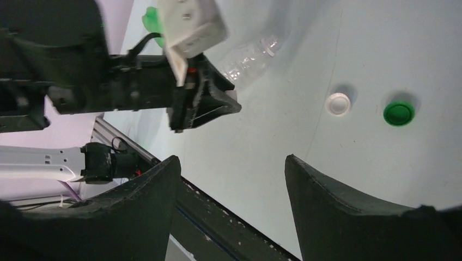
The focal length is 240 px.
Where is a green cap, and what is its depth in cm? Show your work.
Pixel: (398, 112)
Opposite edges: (399, 100), (399, 125)
Apparent size = 125 - 100 = 25 px
True size ≈ 3.0 cm
Distance = focal length * true size / apparent size = 240 * 3.0 / 25 = 28.8 cm
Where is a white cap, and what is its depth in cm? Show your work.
Pixel: (337, 101)
Opposite edges: (326, 104), (350, 104)
Apparent size = 350 - 326 = 24 px
True size ≈ 3.1 cm
Distance = focal length * true size / apparent size = 240 * 3.1 / 24 = 31.0 cm
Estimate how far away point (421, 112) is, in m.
0.266
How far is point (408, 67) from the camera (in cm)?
27.8
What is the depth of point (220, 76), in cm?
30.1
